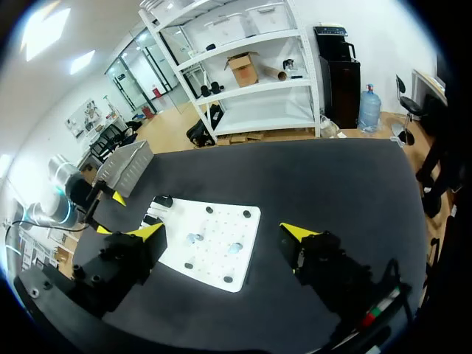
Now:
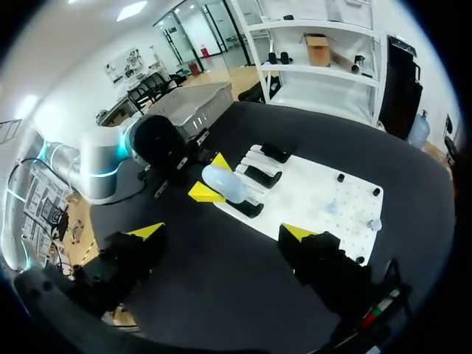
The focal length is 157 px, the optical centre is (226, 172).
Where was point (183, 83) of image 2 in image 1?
[139, 129]
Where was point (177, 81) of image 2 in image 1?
[134, 128]
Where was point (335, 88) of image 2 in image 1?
[274, 100]
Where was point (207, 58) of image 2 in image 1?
[159, 98]
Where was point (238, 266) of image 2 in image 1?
[148, 285]
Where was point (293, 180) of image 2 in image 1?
[175, 220]
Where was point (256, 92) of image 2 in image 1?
[200, 127]
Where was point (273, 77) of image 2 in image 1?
[215, 106]
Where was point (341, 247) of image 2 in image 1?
[210, 270]
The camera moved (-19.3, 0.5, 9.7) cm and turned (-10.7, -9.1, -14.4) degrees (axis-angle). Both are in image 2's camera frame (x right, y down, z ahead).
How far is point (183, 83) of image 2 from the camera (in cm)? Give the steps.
In image 1: (139, 129)
Lens distortion: too large to triangulate
Depth: about 357.3 cm
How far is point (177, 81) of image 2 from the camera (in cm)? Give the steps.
In image 1: (134, 128)
Lens distortion: too large to triangulate
Depth: about 354.8 cm
